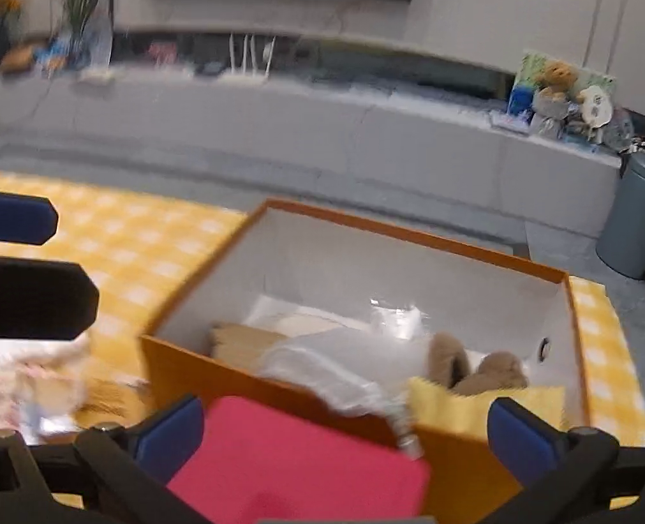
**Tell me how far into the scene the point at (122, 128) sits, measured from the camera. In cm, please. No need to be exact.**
Roughly 199 cm from the viewpoint.

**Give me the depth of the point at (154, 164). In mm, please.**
It's about 1831 mm away.

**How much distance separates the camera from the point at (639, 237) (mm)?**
I'd estimate 1346 mm.

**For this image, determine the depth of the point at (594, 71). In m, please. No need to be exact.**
The camera is 1.52 m from the point at (594, 71).

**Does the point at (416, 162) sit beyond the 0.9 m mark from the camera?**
yes

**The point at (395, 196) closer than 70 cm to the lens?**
no

